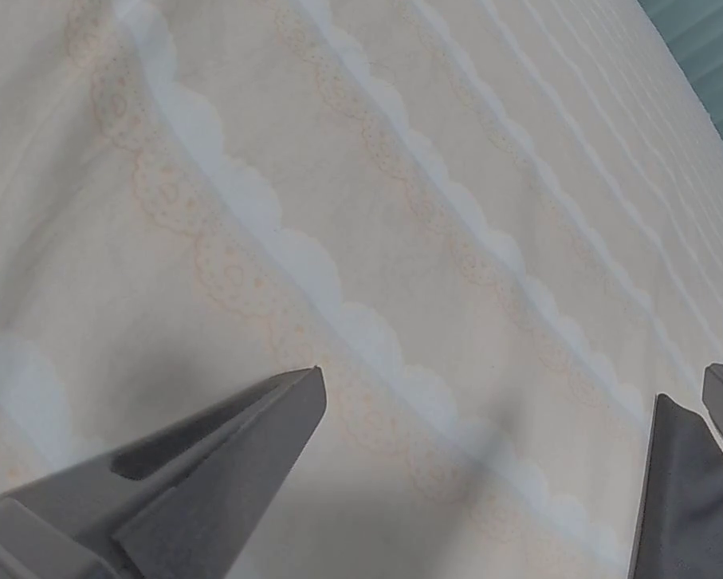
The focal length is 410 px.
<question>What is the distance between the camera and the spot at pixel (296, 49)? Tell me briefly.</question>
<answer>The spot at pixel (296, 49) sits 5.9 inches from the camera.</answer>
<question>Does the spot at pixel (591, 206) fall at a range of less than 4.7 inches from the camera? True or false?</question>
<answer>false</answer>
<question>Judge whether the spot at pixel (493, 272) lies more than 10 inches away from the camera. True or false?</question>
<answer>false</answer>
<question>How much distance separates the camera from the spot at pixel (190, 404)? Tell me briefly.</question>
<answer>Relative to the camera, the spot at pixel (190, 404) sits at a depth of 4.2 inches.</answer>
<question>Tell me the distance from the viewpoint to the spot at pixel (702, 521). Tell me briefly.</question>
<answer>Seen from the camera, the spot at pixel (702, 521) lies at a depth of 7.2 inches.</answer>
<question>Is the spot at pixel (387, 85) nearer the camera than the spot at pixel (711, 44) is? True or false?</question>
<answer>true</answer>
